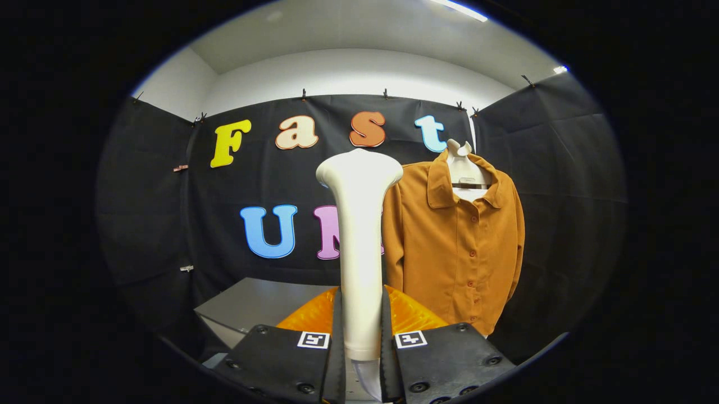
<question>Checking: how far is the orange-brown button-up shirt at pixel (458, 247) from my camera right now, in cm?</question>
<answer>38.9</answer>
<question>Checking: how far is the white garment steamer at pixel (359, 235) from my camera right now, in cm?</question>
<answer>13.1</answer>
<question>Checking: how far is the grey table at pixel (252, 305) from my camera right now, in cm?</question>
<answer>38.3</answer>
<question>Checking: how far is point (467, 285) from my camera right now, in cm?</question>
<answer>37.8</answer>
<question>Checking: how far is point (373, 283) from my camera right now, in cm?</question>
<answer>11.8</answer>
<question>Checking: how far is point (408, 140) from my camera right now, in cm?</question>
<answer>97.8</answer>
